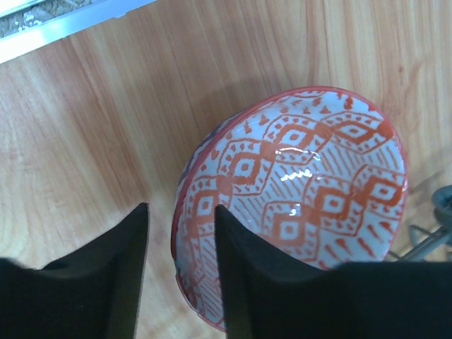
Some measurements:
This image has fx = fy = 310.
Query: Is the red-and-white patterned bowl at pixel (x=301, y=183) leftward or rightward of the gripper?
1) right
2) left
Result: 1
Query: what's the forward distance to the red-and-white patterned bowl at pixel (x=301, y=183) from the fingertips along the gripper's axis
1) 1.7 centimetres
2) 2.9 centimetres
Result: 1
